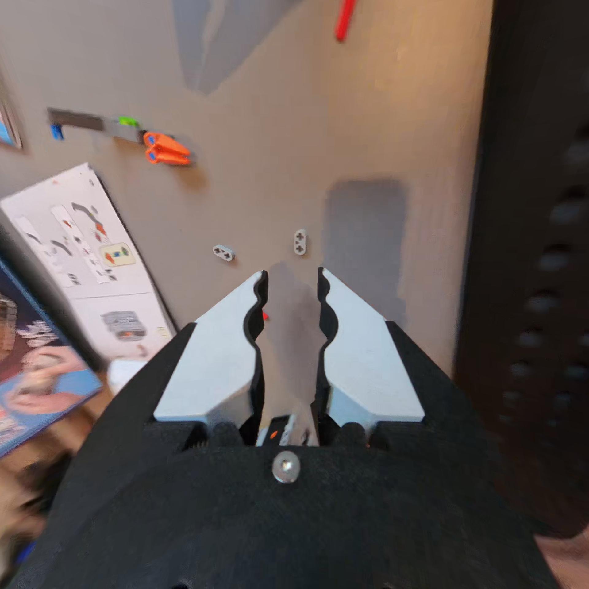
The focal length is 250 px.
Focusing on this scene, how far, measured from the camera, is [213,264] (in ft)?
0.621

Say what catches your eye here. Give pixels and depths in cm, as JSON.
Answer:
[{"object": "black perforated mat", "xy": [535, 255], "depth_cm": 11.1}, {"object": "grey table", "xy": [255, 191], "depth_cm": 15.2}, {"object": "red pin", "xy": [343, 22], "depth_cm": 10.2}, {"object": "small grey two-hole link", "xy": [300, 242], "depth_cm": 15.7}]

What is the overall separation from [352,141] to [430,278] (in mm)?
89

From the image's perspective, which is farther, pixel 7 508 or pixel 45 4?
pixel 7 508

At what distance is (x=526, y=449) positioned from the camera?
0.548ft

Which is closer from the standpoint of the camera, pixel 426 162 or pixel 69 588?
pixel 69 588

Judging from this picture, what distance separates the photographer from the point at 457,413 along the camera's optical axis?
6.4 centimetres

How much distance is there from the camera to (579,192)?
96mm

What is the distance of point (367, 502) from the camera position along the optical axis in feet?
0.148

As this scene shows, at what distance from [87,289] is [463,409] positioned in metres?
0.304

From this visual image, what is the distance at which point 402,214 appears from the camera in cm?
13.6

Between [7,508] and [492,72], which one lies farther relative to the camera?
[7,508]

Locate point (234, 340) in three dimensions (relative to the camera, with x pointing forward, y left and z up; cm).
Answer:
(8.6, 2.1, -1.6)

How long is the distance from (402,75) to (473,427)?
5.41 inches

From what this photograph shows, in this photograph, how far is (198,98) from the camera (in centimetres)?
13.5

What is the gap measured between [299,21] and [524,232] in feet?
0.444

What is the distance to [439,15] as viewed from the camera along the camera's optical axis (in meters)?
0.097

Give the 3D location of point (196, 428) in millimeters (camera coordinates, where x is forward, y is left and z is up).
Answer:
(62, 25, -34)
